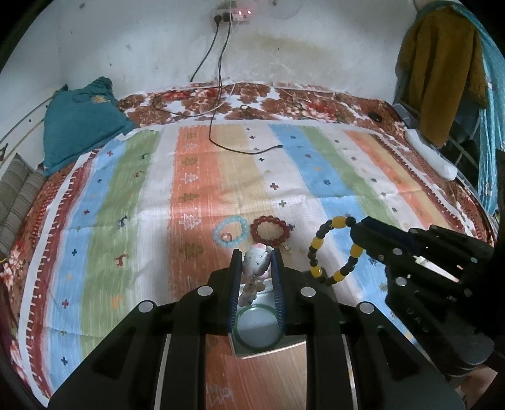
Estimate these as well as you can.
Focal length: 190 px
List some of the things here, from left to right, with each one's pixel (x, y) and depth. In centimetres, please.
1. light blue beaded bracelet: [245, 225], 36.3 cm
2. red beaded bracelet: [276, 242], 34.1 cm

